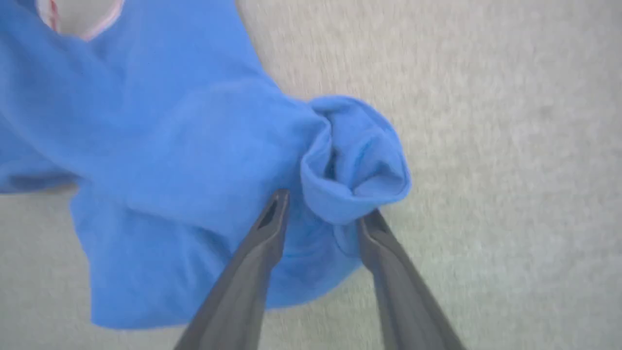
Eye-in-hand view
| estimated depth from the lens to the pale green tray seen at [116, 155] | not in this picture |
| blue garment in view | yes |
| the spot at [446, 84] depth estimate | 0.122 meters |
